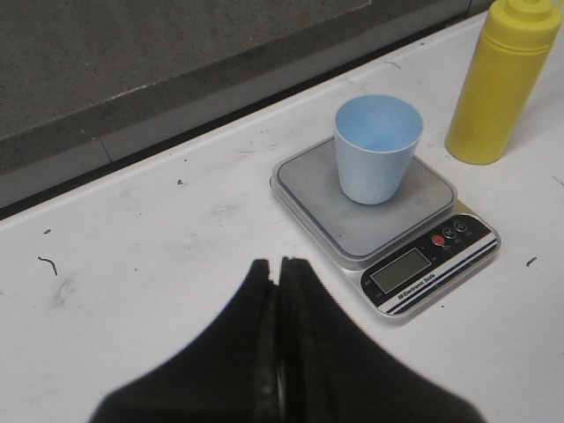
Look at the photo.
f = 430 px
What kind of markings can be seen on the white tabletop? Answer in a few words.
Small dark scratches and scuffs

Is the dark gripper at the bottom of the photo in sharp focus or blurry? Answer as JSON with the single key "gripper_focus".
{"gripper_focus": "blurry"}

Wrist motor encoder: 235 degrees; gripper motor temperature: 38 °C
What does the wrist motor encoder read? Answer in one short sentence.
The wrist motor encoder reads 235 degrees.

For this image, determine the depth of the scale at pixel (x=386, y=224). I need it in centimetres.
40.5 cm

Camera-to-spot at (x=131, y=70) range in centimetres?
48.1 cm

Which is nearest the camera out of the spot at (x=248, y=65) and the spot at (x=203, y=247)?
The spot at (x=203, y=247)

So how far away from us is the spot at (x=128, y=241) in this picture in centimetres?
45.5 cm

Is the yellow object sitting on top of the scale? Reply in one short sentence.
No, the yellow object is standing on the table beside the scale.

